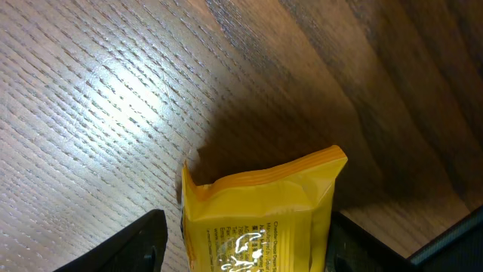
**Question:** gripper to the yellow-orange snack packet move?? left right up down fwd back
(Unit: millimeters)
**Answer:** right: 6 mm; up: 15 mm; back: 11 mm

